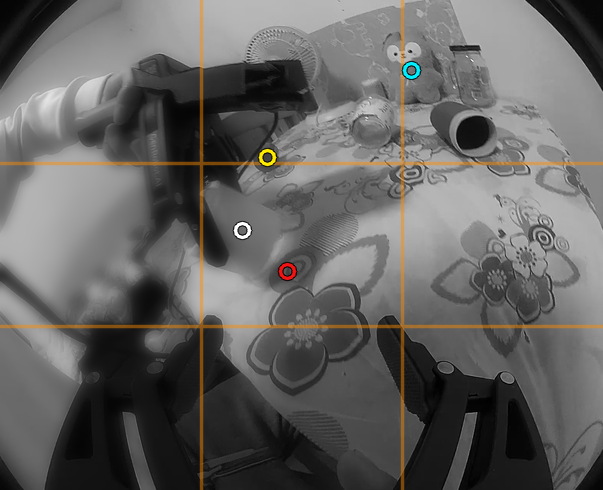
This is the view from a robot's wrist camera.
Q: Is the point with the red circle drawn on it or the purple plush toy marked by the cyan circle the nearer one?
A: The point with the red circle drawn on it.
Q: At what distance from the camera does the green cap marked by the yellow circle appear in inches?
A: 17.3 inches.
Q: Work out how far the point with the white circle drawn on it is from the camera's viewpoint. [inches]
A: 7.5 inches.
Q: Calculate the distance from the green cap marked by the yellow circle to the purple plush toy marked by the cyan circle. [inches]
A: 15.9 inches.
